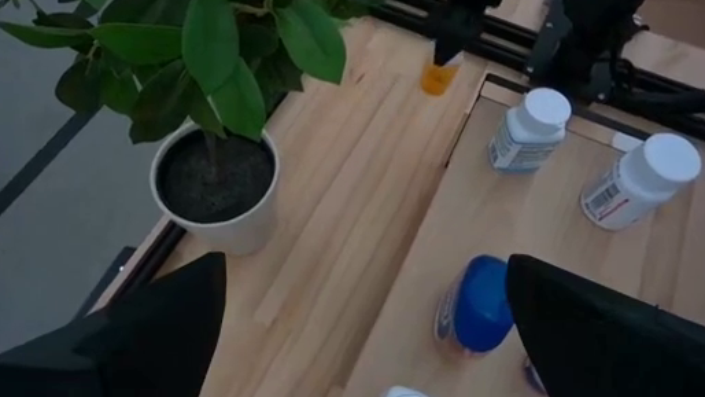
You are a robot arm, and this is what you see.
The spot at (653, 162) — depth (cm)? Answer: Depth: 35.2 cm.
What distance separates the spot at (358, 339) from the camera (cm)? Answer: Roughly 51.0 cm.
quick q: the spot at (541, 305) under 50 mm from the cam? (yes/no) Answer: no
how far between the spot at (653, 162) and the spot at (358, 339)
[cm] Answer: It comes to 33.6 cm.
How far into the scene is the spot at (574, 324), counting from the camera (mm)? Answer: Approximately 84 mm.
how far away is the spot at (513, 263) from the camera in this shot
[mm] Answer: 109 mm from the camera.
